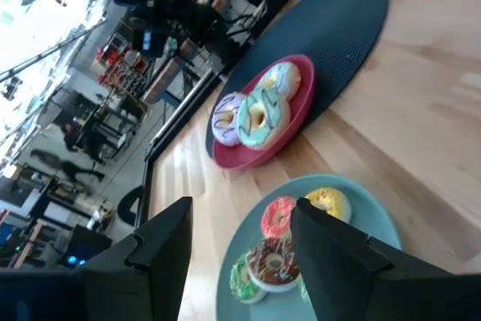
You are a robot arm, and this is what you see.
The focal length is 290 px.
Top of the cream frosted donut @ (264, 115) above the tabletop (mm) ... 55
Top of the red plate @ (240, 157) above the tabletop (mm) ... 28
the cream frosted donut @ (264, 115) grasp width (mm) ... 79
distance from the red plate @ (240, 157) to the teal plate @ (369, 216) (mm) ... 228
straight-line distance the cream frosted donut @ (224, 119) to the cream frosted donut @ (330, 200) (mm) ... 265
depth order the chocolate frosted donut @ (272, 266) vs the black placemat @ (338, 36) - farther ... black placemat
